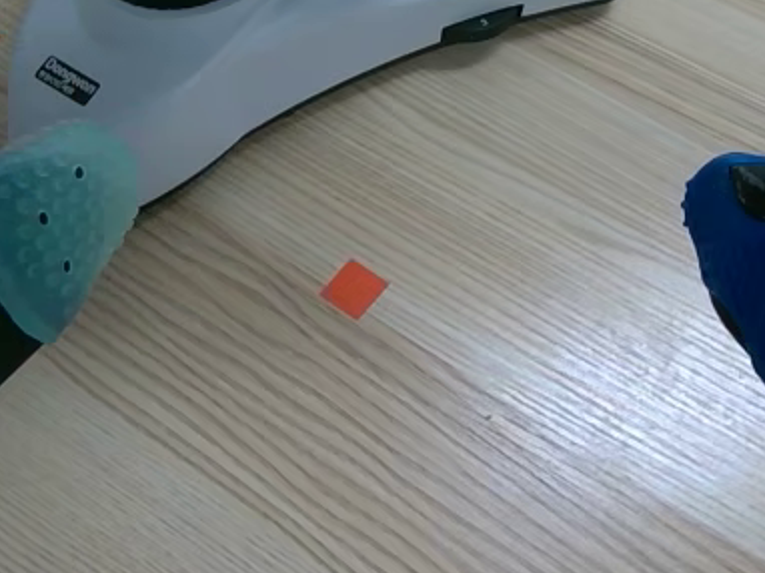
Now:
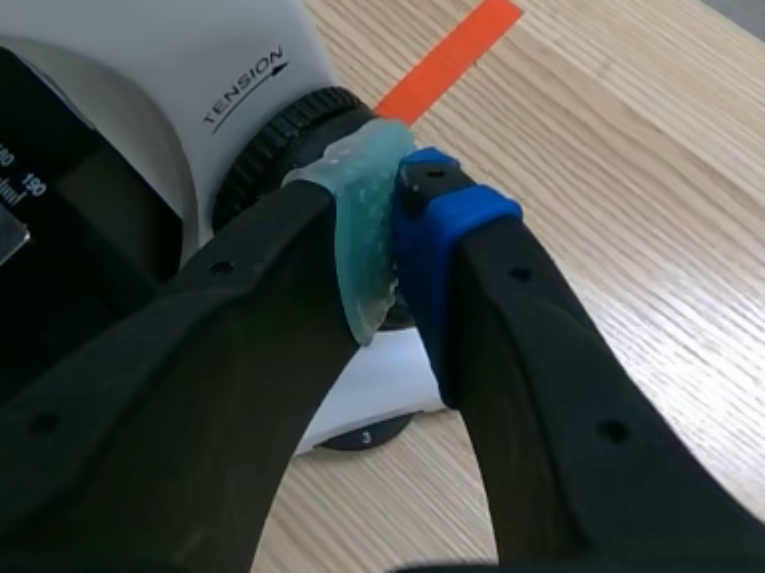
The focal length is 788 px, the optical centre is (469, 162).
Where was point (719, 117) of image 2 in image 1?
out of view
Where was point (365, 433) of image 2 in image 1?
[482, 21]
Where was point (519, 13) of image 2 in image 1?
out of view
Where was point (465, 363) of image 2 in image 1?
on the gripper
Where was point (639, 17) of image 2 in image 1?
out of view
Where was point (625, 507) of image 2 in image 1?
on the gripper
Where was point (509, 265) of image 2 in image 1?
on the gripper
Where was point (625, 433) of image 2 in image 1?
on the gripper
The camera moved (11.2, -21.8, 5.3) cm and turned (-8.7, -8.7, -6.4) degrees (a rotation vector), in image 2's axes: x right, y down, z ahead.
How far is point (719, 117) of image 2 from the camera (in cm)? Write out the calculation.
In image 1: out of view, so can't triangulate
Depth ≈ 37.9 cm
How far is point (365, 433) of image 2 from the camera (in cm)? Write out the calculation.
In image 1: (482, 21)
Lens distortion: small
Corrected for the turn = (482, 21) rotated by (8.7, 8.7, 6.4) degrees = (630, -101)
Parallax in y = -101 - 433 = -534 px
Pixels from centre = -101 - 162 = -263 px
Depth = (focal length * move down - pixels from centre * move ahead) / parallax = (788 * (-21.8) - (-263) * 5.3) / (-534) = (-17178.4 - (-1393.9)) / (-534) = -15784.5 / (-534) = 29.6 cm
